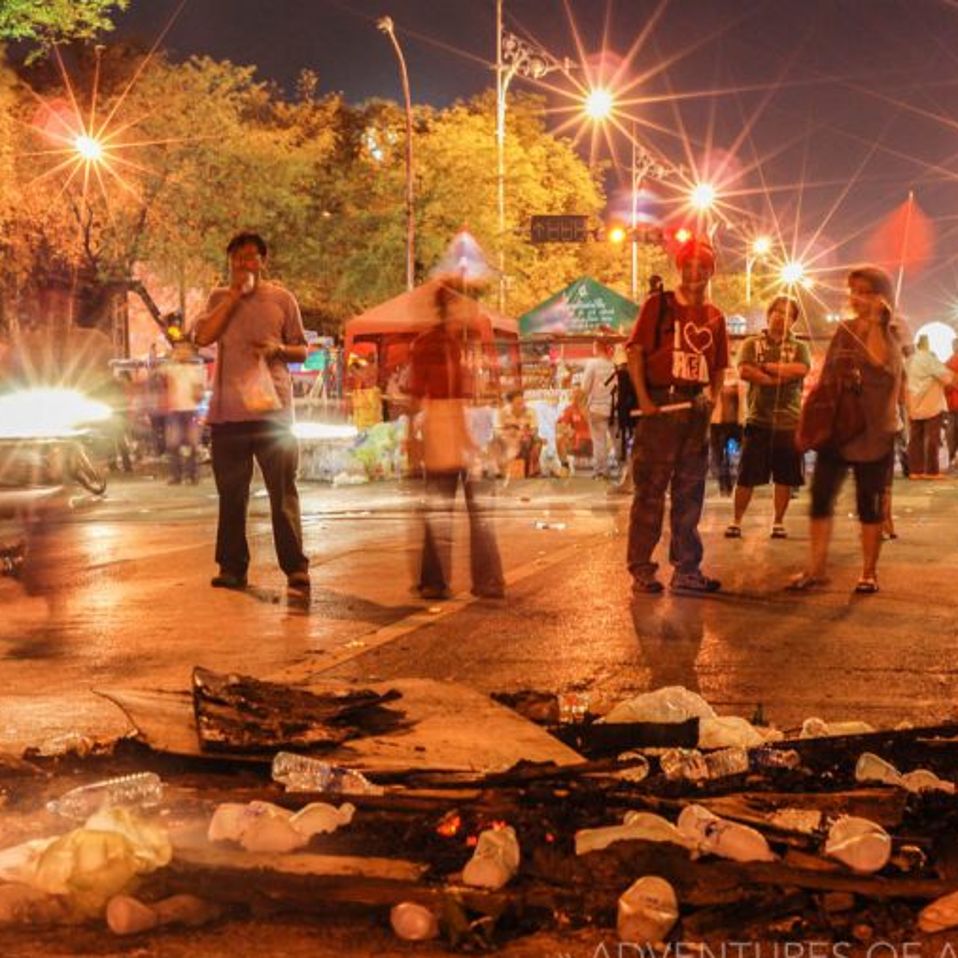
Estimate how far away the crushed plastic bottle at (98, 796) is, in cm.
462.1
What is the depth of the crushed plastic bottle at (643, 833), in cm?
411.3
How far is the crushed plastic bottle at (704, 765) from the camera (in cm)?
493.8
